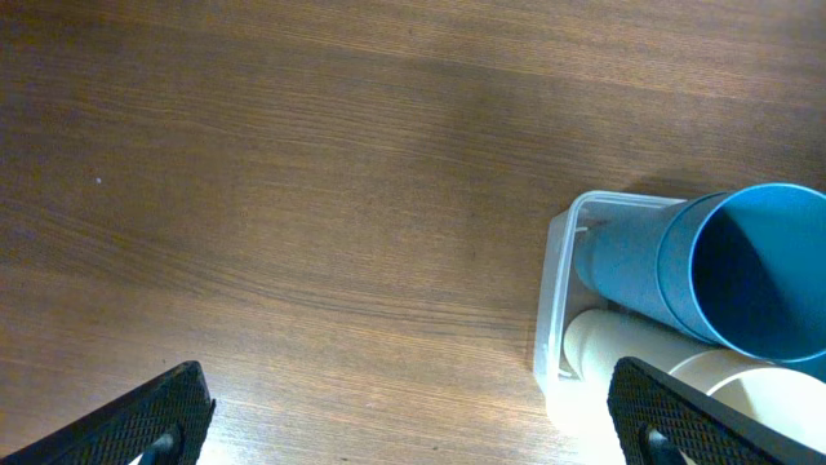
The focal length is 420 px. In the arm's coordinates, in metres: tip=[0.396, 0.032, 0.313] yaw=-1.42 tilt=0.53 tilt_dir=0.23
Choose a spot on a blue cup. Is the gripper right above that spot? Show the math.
Blue cup: at (713, 264)
Spot straight below the gripper: (426, 292)
Offset right in the image ≈ 0.196 m
Offset up in the image ≈ 0.030 m
Image right, in the arm's axes = (cos(yaw), sin(yaw)) = (cos(-1.42), sin(-1.42)) = (0.150, -0.989)
Image up, in the arm's axes = (-sin(yaw), cos(yaw)) = (0.989, 0.150)
Move = offset right * image right + offset up * image up = 0.196 * (0.150, -0.989) + 0.030 * (0.989, 0.150) = (0.059, -0.189) m
Goal = tip + move = (0.396, 0.032) + (0.059, -0.189) = (0.455, -0.157) m
Length of the move = sqrt(0.059^2 + (-0.189)^2) = 0.198 m
Lined up (within 0.02 m)? 0.198 >= 0.02, so no
